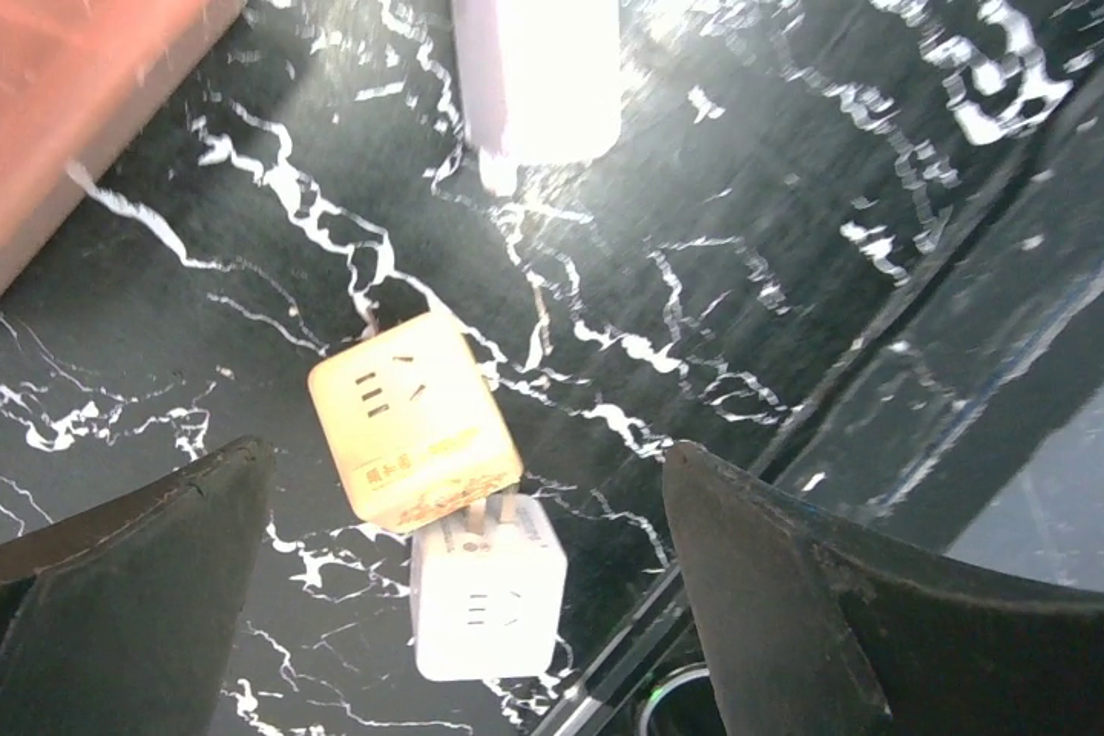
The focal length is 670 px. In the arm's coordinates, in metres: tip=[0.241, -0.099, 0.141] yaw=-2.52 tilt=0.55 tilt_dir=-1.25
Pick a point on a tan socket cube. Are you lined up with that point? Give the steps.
Tan socket cube: pixel (417, 436)
Going straight down, the gripper lands at: (424, 340)
Offset right in the image ≈ -0.004 m
Offset up in the image ≈ -0.025 m
Image right, in the arm's axes = (cos(yaw), sin(yaw)) = (cos(-2.52), sin(-2.52)) = (-0.813, -0.582)
Image up, in the arm's axes = (-sin(yaw), cos(yaw)) = (0.582, -0.813)
Move = offset right × image right + offset up × image up = -0.004 × (-0.813, -0.582) + (-0.025) × (0.582, -0.813) = (-0.011, 0.023) m
Target = tip + move = (0.241, -0.099) + (-0.011, 0.023) = (0.230, -0.076) m
Distance to move = √((-0.011)² + 0.023²) = 0.025 m
Lined up (within 0.02 m)? 0.025 ≥ 0.02, so no
